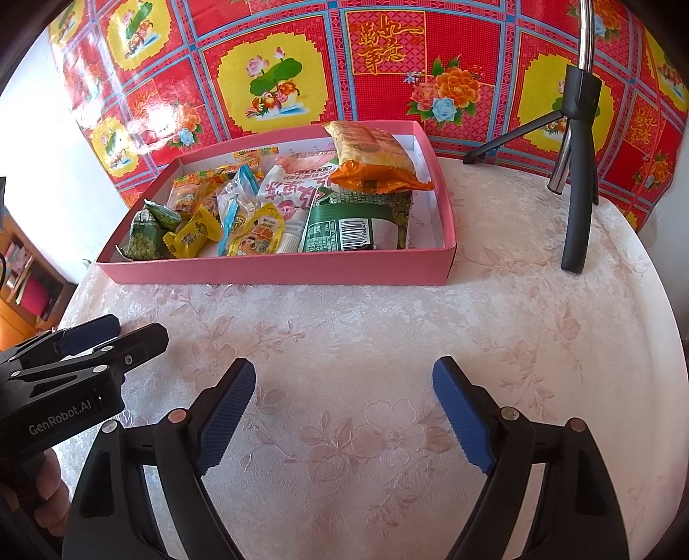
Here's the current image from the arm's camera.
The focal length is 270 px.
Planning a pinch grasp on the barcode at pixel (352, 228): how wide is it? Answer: 0.014 meters
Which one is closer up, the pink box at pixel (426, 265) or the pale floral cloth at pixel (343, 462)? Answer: the pale floral cloth
